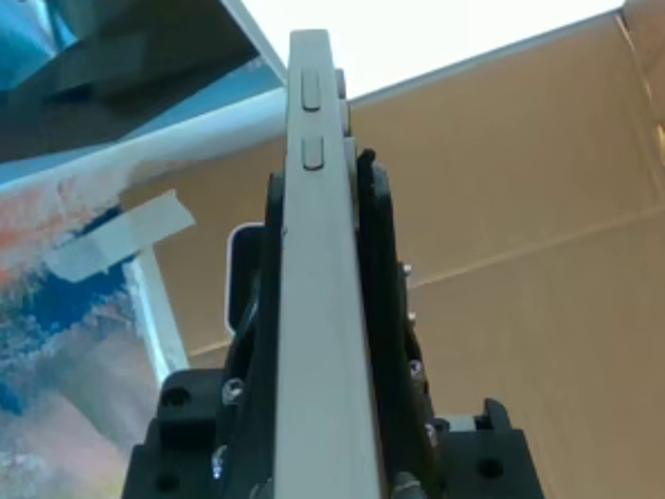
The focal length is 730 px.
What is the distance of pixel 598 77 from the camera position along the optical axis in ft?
2.607

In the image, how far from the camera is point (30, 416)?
85.2 cm

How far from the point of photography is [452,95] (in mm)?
821

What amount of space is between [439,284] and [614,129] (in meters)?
0.249

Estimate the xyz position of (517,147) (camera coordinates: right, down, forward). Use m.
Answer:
(0.203, -0.111, 0.806)

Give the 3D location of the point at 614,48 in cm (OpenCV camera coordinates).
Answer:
(30.2, -21.5, 79.3)

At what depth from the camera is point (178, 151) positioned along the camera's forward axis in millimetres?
862

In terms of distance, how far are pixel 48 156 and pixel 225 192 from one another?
228 millimetres

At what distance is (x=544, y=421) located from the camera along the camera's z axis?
77.9 cm

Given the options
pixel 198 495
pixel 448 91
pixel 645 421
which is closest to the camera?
pixel 198 495

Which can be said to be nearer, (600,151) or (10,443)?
(600,151)

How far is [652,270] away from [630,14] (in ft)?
0.889

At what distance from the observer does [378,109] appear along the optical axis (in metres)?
0.834

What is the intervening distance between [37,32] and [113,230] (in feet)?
0.910

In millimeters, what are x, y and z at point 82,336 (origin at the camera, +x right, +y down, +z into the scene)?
(-299, 103, 859)

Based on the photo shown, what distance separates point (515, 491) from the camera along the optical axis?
0.565ft

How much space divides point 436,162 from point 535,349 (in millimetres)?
231

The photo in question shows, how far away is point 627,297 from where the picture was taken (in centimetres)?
77.5

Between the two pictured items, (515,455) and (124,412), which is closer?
(515,455)

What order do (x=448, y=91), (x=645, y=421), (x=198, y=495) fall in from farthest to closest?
(x=448, y=91) → (x=645, y=421) → (x=198, y=495)

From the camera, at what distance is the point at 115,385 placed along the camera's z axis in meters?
0.849

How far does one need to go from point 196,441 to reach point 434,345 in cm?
64.0

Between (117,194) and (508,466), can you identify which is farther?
(117,194)
